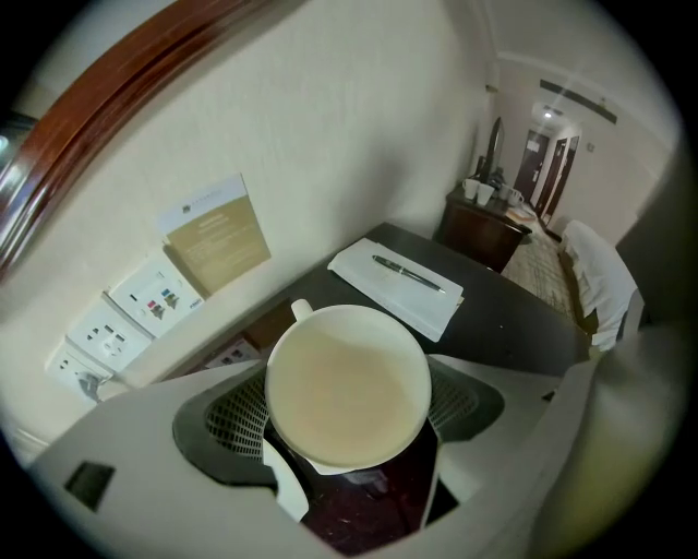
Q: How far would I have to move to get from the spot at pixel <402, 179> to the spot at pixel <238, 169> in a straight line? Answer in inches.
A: About 15.5 in, straight-line.
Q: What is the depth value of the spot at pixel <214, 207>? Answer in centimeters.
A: It's 14.4 cm away.
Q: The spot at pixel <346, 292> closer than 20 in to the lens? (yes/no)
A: yes
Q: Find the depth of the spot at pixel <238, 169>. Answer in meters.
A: Its depth is about 0.143 m.
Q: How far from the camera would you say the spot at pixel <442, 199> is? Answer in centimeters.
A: I'd estimate 76.8 cm.
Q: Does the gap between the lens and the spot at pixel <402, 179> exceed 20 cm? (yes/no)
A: yes
